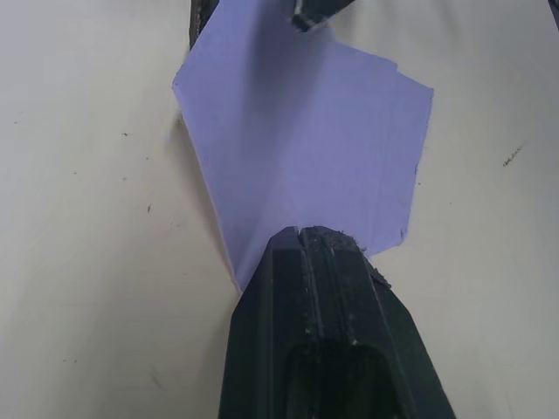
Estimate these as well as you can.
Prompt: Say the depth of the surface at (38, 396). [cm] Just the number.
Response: 7.2

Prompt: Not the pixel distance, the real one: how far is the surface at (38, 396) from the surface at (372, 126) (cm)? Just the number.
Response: 11.4

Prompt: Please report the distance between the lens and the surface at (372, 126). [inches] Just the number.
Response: 4.5

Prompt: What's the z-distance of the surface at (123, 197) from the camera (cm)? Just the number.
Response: 9.4

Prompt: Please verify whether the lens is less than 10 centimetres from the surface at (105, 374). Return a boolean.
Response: True

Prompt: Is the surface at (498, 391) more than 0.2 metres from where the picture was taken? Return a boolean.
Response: False

